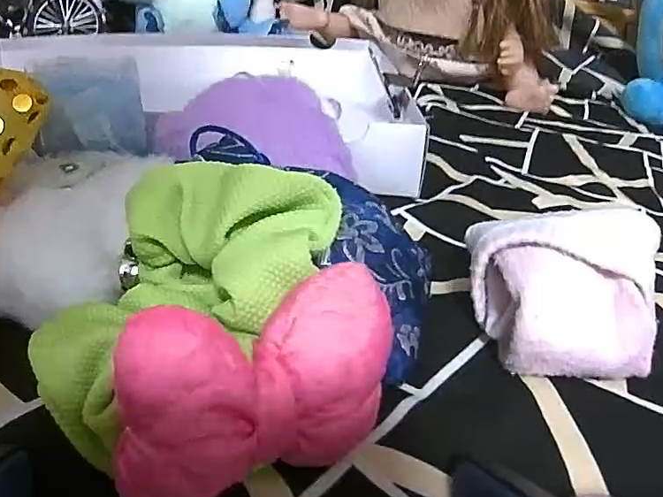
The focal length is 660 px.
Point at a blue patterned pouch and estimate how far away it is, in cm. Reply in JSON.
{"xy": [373, 239], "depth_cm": 19.2}
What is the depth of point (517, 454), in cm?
16.3
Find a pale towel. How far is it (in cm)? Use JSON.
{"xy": [564, 286], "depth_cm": 17.8}
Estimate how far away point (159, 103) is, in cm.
41.2
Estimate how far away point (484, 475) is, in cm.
12.7
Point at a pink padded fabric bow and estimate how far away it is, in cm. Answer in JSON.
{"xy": [206, 415], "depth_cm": 12.8}
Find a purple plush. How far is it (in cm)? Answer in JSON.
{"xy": [279, 115], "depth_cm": 25.1}
